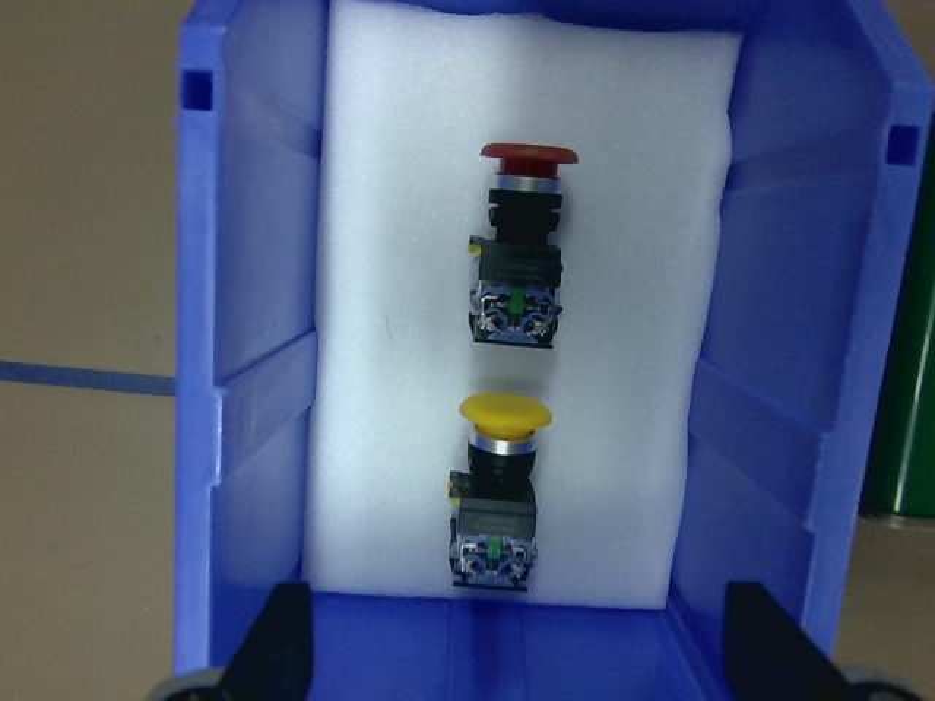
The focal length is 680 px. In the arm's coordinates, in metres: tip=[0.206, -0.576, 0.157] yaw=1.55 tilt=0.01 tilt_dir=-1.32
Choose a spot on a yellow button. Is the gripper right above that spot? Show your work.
Yellow button: pixel (504, 416)
Going straight down, the gripper lands at: (505, 457)
Gap right in the picture ≈ 0.000 m
Gap up in the picture ≈ 0.017 m
Picture right, in the arm's axes = (cos(yaw), sin(yaw)) = (cos(1.55), sin(1.55)) = (0.021, 1.000)
Picture up, in the arm's axes = (-sin(yaw), cos(yaw)) = (-1.000, 0.021)
Move = gap right × picture right + gap up × picture up = 0.000 × (0.021, 1.000) + 0.017 × (-1.000, 0.021) = (-0.017, 0.000) m
New position = tip + move = (0.206, -0.576) + (-0.017, 0.000) = (0.189, -0.576) m
Distance to move = √((-0.017)² + 0.000²) = 0.017 m
Lined up (within 0.02 m)? 0.017 < 0.02, so yes
